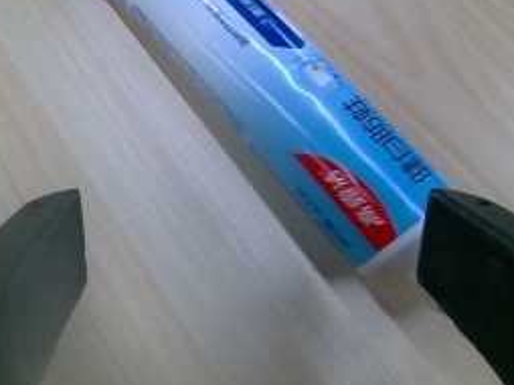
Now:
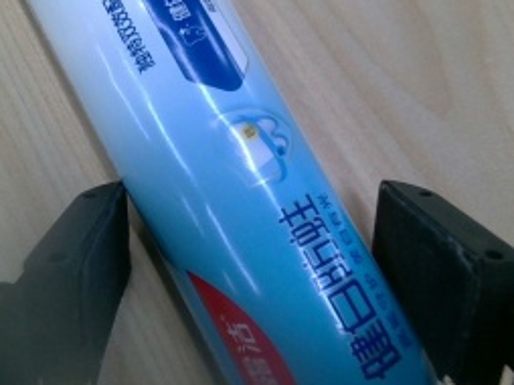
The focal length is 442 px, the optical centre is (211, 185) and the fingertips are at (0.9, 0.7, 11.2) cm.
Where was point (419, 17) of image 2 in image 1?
[392, 21]
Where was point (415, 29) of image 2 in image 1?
[391, 29]
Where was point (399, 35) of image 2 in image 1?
[381, 33]
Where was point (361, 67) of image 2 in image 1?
[361, 53]
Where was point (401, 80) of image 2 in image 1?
[387, 59]
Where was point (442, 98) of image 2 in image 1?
[416, 68]
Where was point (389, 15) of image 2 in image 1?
[372, 21]
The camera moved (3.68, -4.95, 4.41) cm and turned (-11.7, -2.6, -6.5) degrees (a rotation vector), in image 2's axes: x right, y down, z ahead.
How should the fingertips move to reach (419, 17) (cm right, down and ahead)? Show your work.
In image 1: (392, 21)
Lens distortion: small
With the camera's turn undone = (392, 21) rotated by (11.7, 2.6, 6.5) degrees = (461, -70)
Parallax in y = -70 - 17 = -87 px
Pixels from centre = -70 - 185 = -255 px
Depth = (focal length · move down - pixels from centre · move ahead) / parallax = (442 · (-4.95) - (-255) · 4.41) / (-87) = (-2187.9 - (-1124.55)) / (-87) = -1063.35 / (-87) = 12.2 cm
Right of the camera = (x - centre x) · depth / focal length = (419 - 211) · 12.2 / 442 = 5.7 cm
Down from the camera = (y - centre y) · depth / focal length = (17 - 185) · 12.2 / 442 = -4.6 cm
Offset = (right, down, depth) - fingertips = (5.7, -4.6, 12.2) - (0.9, 0.7, 11.2) = (4.8, -5.3, 1.0) cm
Would the fingertips close on that exact spot? no
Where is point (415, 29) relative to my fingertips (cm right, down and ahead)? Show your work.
In image 1: (391, 29)
Lens distortion: small
With the camera's turn undone = (391, 29) rotated by (11.7, 2.6, 6.5) degrees = (458, -60)
Parallax in y = -60 - 29 = -89 px
Pixels from centre = -60 - 185 = -245 px
Depth = (focal length · move down - pixels from centre · move ahead) / parallax = (442 · (-4.95) - (-245) · 4.41) / (-89) = (-2187.9 - (-1080.45)) / (-89) = -1107.45 / (-89) = 12.4 cm
Right of the camera = (x - centre x) · depth / focal length = (415 - 211) · 12.4 / 442 = 5.7 cm
Down from the camera = (y - centre y) · depth / focal length = (29 - 185) · 12.4 / 442 = -4.4 cm
Offset = (right, down, depth) - fingertips = (5.7, -4.4, 12.4) - (0.9, 0.7, 11.2) = (4.8, -5.1, 1.2) cm
Would the fingertips close on that exact spot? no
